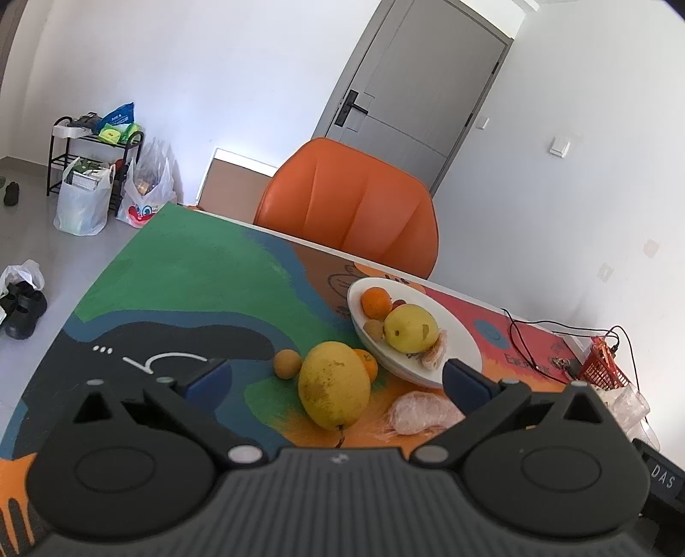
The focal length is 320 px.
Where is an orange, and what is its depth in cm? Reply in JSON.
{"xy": [376, 304], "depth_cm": 40.3}
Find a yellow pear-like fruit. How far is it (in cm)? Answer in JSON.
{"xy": [334, 385], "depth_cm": 23.6}
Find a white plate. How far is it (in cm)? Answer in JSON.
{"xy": [462, 347], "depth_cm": 42.2}
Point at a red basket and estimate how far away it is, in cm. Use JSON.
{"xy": [600, 370], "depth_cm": 55.1}
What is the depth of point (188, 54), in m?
1.300
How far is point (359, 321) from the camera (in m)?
0.381
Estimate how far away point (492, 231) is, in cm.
141.1
